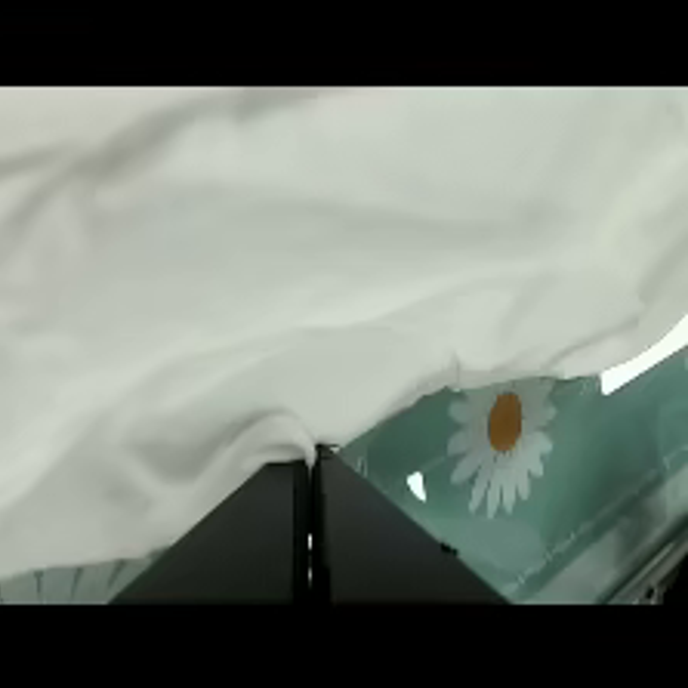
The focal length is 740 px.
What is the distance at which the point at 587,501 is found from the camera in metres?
0.577

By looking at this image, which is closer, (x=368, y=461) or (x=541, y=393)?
(x=368, y=461)

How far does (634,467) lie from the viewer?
624 millimetres

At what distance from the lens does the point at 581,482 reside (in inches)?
22.38

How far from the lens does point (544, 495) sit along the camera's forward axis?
53.5 centimetres

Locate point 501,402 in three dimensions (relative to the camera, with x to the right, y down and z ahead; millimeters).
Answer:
(103, 39, 491)

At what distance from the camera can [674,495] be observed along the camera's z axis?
677mm

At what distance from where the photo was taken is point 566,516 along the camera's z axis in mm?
556

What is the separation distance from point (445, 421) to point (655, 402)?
27.7 centimetres

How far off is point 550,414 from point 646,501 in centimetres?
17.8

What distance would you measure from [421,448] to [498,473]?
3.24 inches

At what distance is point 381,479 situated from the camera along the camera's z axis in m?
0.418

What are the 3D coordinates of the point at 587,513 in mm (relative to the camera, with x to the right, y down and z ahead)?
(188, 132, 578)

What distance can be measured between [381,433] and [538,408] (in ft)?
0.510

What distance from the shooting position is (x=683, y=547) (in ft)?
2.211

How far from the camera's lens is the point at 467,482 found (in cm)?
47.3

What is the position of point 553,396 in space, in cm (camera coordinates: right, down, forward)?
(14.9, 3.7, 53.2)

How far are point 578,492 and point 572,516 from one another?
1.9 centimetres

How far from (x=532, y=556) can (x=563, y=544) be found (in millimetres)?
40

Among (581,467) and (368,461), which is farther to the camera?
(581,467)
